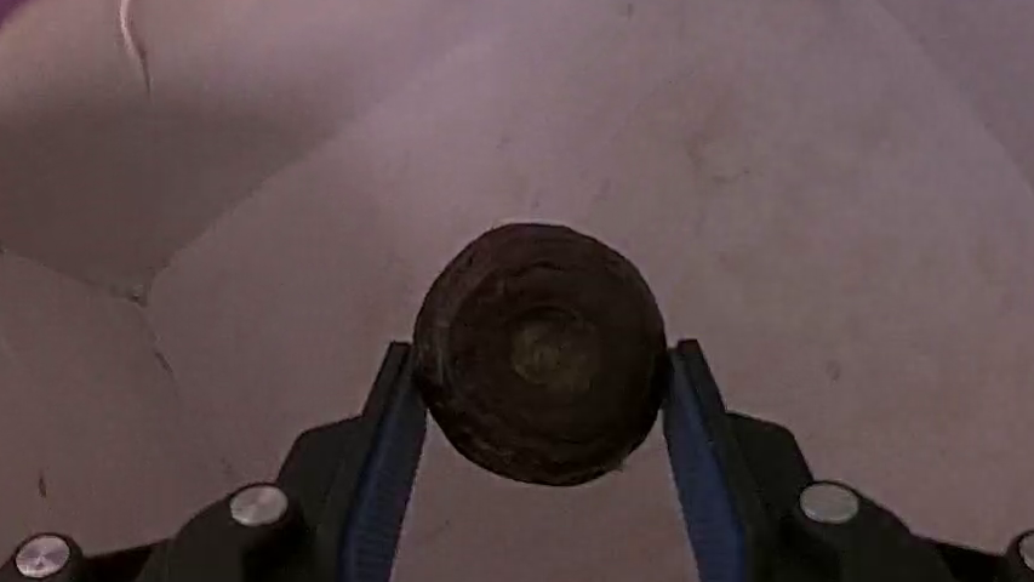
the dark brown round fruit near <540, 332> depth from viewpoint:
5 inches.
